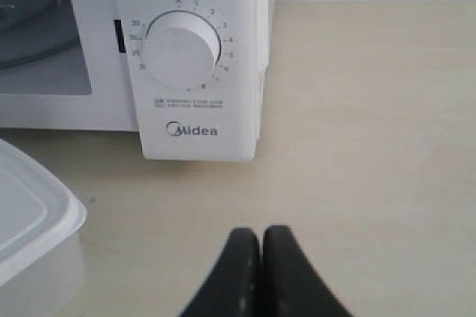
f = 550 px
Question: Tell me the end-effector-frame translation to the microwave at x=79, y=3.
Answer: 0.115 metres to the left; 0.018 metres up; 0.263 metres forward

